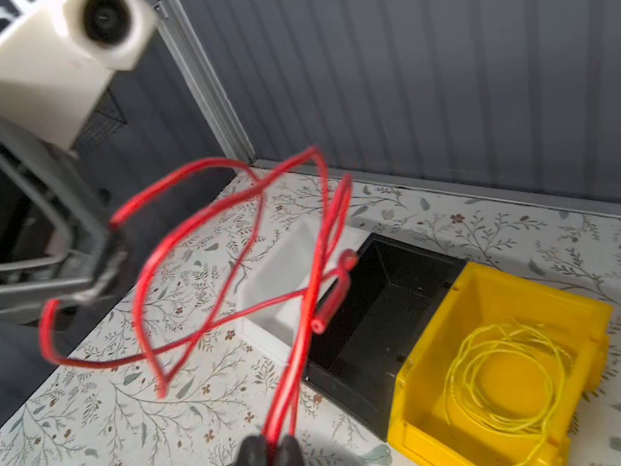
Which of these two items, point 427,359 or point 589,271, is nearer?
point 427,359

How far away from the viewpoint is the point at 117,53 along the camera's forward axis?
0.166m

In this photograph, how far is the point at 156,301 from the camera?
0.717 meters

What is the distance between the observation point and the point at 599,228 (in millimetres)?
511

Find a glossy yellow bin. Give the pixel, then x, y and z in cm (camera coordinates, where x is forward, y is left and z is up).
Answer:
(432,363), at (40.9, -11.2, -11.5)

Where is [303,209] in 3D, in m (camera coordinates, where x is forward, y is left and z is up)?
(0.742, 0.017, 0.041)

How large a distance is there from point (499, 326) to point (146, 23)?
15.15 inches

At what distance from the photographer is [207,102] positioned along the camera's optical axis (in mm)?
864

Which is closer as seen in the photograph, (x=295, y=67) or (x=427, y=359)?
(x=427, y=359)

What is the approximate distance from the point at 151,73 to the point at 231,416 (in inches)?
23.76

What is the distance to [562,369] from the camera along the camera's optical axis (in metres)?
0.349

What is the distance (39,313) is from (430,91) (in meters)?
0.564

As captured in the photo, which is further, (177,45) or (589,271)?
(177,45)

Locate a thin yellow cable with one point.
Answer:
(461, 382)

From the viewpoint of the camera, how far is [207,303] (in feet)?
2.189

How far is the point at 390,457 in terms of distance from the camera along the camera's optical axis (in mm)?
420

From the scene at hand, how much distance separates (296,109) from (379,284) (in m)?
0.382

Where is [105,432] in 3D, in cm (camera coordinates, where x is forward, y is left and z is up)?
(56.0, 28.6, -25.9)

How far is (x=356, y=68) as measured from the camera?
63.3 cm
